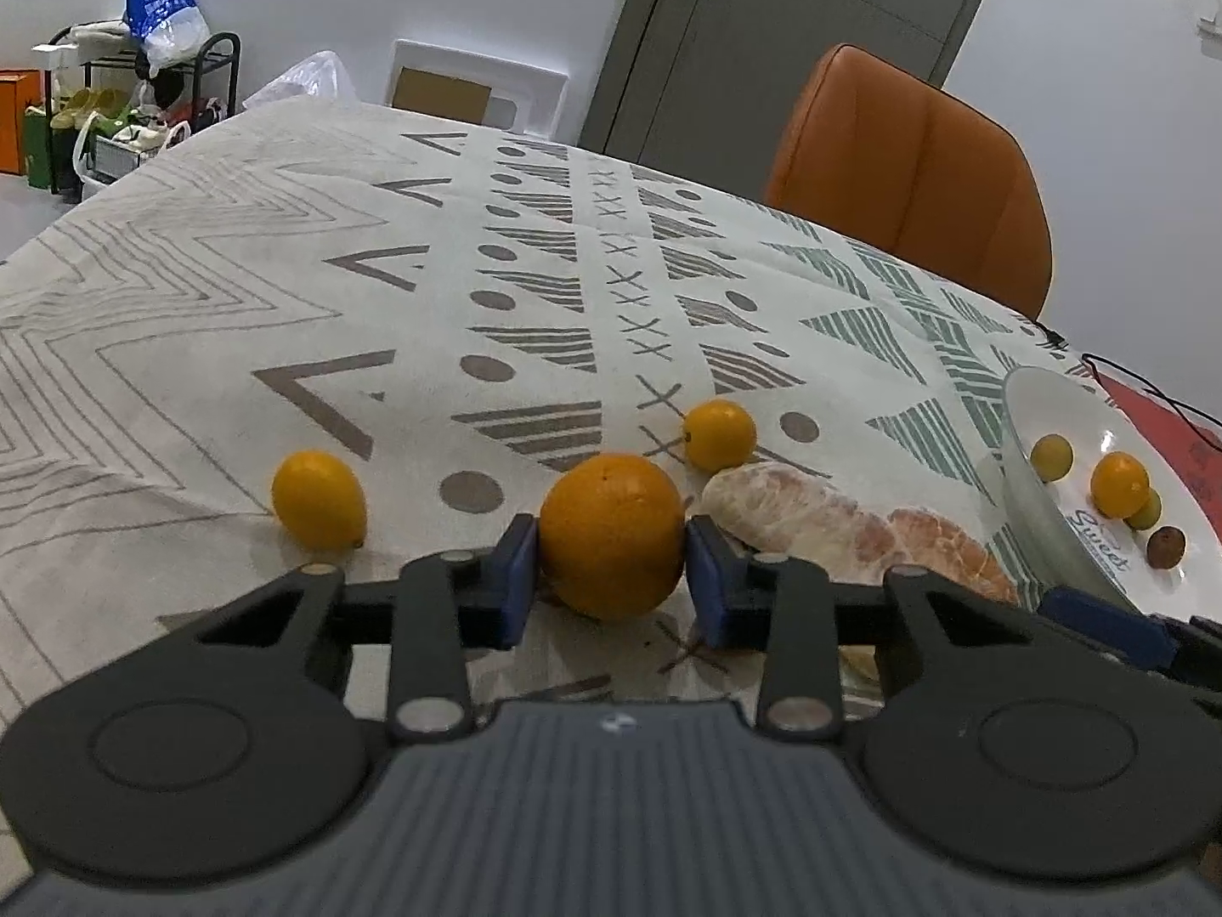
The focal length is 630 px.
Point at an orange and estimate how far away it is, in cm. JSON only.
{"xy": [610, 527], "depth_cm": 13.2}
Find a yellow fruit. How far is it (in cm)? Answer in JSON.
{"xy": [317, 493], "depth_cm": 14.1}
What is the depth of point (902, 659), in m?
0.076
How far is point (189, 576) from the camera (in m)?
0.125
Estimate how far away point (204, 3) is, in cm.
123.2
